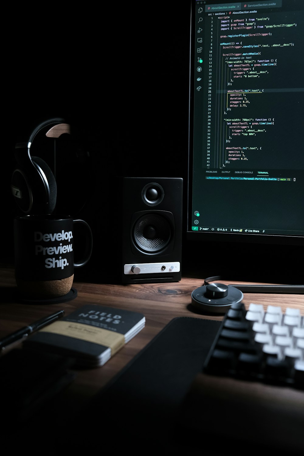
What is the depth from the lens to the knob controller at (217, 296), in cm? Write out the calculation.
Edge pixels: (191, 298), (243, 298)
Real size parallel to the image plane: about 8.8 cm
Apparent size = 243 - 191 = 52 px
Focal length: about 390 px
Distance from the camera = focal length * real size / apparent size = 390 * 8.8 / 52 = 66.0 cm
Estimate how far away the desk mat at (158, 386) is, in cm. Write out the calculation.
Edge pixels: (178, 317), (134, 455)
Real size parallel to the image plane: about 14.7 cm
Apparent size = sqrt((178 - 134)^2 + (455 - 317)^2) = 145 px
Distance from the camera = focal length * real size / apparent size = 390 * 14.7 / 145 = 39.5 cm
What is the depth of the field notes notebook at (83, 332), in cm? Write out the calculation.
Edge pixels: (23, 344), (144, 317)
Real size parallel to the image plane: about 15.9 cm
Apparent size = sqrt((144 - 23)^2 + (344 - 317)^2) = 124 px
Distance from the camera = focal length * real size / apparent size = 390 * 15.9 / 124 = 50.0 cm
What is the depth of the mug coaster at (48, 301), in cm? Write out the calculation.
Edge pixels: (20, 301), (77, 293)
Real size parallel to the image plane: about 10.0 cm
Apparent size = sqrt((77 - 20)^2 + (301 - 293)^2) = 58 px
Distance from the camera = focal length * real size / apparent size = 390 * 10.0 / 58 = 67.2 cm
